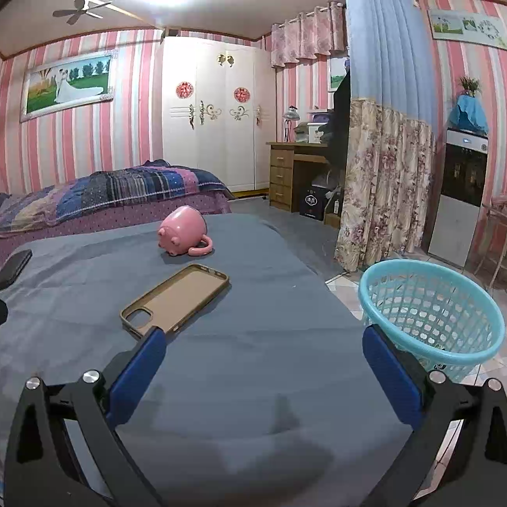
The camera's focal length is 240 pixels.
Does the pink mug near (183, 235) fit in 4 centimeters of space side to side? True or false? -> false
closest to cam between the blue basket near (431, 312) and the phone case near (175, 300)? -> the phone case
